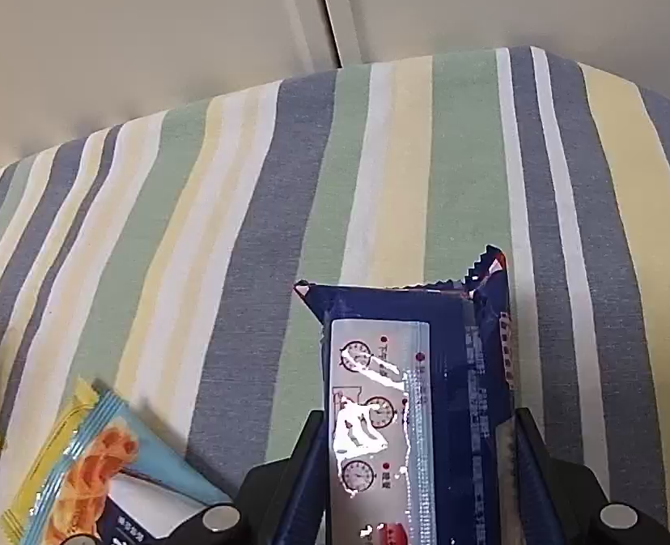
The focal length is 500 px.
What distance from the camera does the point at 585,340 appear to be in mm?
144

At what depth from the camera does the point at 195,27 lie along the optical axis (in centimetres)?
23.2

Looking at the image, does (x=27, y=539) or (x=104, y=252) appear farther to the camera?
(x=104, y=252)

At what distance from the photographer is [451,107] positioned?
0.709ft

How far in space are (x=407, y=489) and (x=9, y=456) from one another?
0.183m

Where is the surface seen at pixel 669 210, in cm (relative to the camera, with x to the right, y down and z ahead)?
(12.9, -2.6, 16.2)

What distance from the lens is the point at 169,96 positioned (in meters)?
0.270

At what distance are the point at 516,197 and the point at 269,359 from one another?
110 millimetres

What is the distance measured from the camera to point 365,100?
0.756 feet

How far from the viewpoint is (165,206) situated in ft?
0.759

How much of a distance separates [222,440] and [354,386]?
0.066 meters

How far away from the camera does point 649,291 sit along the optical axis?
14.7 cm

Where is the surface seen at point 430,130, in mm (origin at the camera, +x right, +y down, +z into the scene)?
(41, -63, 212)

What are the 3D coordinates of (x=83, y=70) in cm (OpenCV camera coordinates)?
(-15.5, -11.9, 25.4)

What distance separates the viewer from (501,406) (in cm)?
11.1

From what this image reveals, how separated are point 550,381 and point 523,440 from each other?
47 millimetres

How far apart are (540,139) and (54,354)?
235 mm

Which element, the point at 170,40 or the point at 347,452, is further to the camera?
the point at 170,40

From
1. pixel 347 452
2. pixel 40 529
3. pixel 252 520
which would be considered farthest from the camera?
pixel 40 529

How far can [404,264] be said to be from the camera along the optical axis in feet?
0.581

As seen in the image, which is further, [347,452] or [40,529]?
[40,529]

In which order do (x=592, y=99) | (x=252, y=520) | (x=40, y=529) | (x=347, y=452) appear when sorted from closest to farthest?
(x=252, y=520), (x=347, y=452), (x=40, y=529), (x=592, y=99)

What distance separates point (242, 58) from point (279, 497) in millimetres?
227
